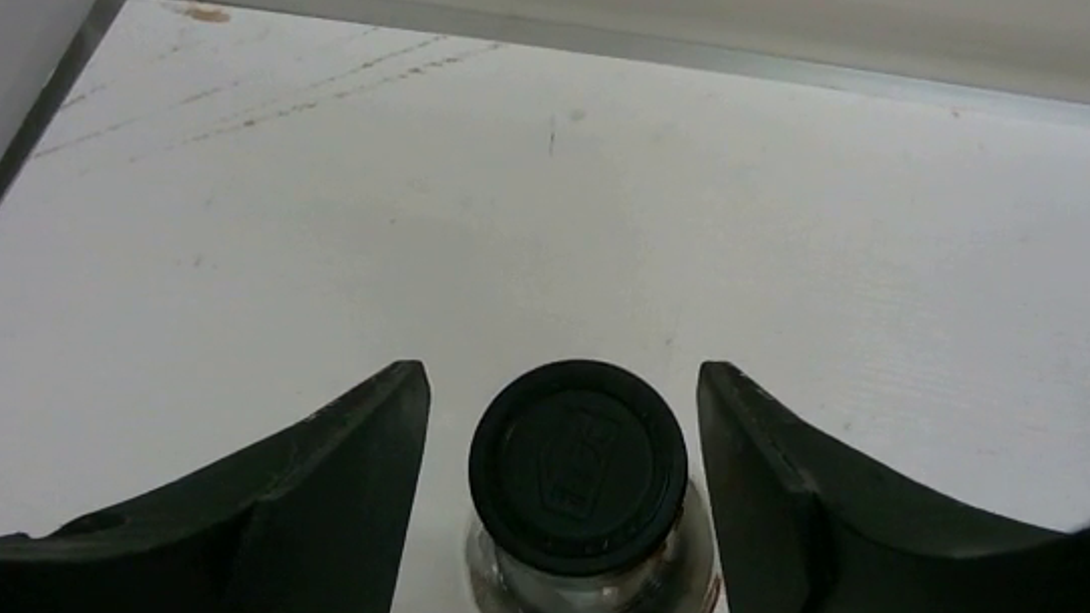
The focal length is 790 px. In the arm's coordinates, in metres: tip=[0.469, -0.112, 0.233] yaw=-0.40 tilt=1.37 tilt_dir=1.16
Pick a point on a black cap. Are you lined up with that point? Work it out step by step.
Black cap: at (576, 467)
Where the gripper would land if lowered straight down: (568, 565)
Error right in the image ~ 0.003 m
Error up in the image ~ -0.025 m, ignoring height (the point only appears above the landing spot because of the viewpoint)
Image right, in the arm's axes = (cos(yaw), sin(yaw)) = (cos(-0.40), sin(-0.40)) = (0.921, -0.389)
Image up, in the arm's axes = (-sin(yaw), cos(yaw)) = (0.389, 0.921)
Move = error right * image right + error up * image up = 0.003 * (0.921, -0.389) + (-0.025) * (0.389, 0.921) = (-0.007, -0.024) m
Goal = tip + move = (0.469, -0.112) + (-0.007, -0.024) = (0.462, -0.136) m
Length of the move = sqrt((-0.007)**2 + (-0.024)**2) = 0.025 m
Lined up (within 0.02 m)? 0.025 >= 0.02, so no
